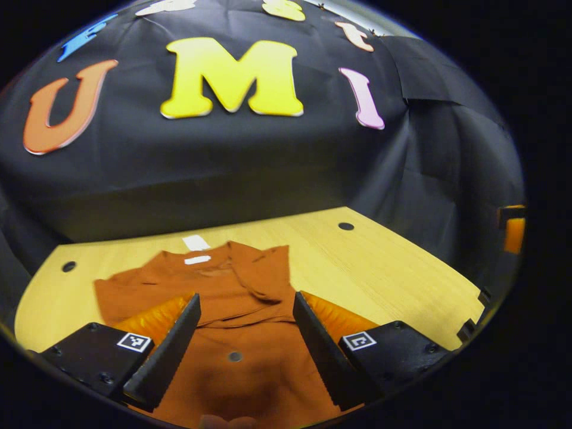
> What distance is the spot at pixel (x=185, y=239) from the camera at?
Depth: 42.2 centimeters.
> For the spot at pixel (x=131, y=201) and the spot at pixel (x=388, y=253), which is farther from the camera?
The more distant is the spot at pixel (x=388, y=253).
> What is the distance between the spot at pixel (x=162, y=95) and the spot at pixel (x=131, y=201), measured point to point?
Around 29.1 centimeters.
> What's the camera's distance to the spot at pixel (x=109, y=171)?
The camera is 27.4 centimeters from the spot at pixel (x=109, y=171).
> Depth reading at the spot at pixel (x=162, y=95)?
Close to 26.9 centimeters.
